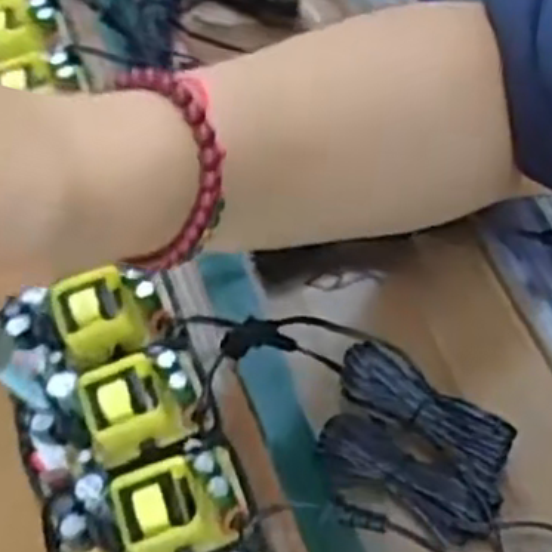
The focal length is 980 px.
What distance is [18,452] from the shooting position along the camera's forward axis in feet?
1.179

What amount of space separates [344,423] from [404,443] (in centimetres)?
2.6

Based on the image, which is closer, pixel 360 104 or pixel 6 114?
pixel 6 114

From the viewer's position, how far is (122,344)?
1.236 ft

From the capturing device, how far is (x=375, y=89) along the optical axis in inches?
12.94

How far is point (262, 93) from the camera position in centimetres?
31.1

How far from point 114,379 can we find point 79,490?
43 millimetres

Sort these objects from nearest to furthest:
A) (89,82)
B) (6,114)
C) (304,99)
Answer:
1. (6,114)
2. (304,99)
3. (89,82)

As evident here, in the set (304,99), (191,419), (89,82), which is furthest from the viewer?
(89,82)

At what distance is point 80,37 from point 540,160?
0.235m

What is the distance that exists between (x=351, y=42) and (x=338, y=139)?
0.048 meters

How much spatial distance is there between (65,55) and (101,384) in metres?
0.179

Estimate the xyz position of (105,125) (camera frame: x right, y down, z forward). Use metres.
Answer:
(-0.044, -0.039, 0.262)

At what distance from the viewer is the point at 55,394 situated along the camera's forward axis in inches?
13.89

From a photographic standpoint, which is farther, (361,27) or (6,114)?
(361,27)

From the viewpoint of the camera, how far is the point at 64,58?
17.93 inches

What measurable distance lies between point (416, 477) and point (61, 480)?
13.1 cm

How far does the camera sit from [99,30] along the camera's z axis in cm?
49.2

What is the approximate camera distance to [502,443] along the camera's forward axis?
1.182ft

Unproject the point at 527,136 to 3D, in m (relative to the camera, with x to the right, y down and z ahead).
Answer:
(0.095, -0.053, 0.368)

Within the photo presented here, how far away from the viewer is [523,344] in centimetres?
41.5

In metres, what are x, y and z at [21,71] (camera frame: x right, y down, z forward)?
(-0.112, -0.090, 0.452)

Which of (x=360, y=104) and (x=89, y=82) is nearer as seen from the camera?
(x=360, y=104)
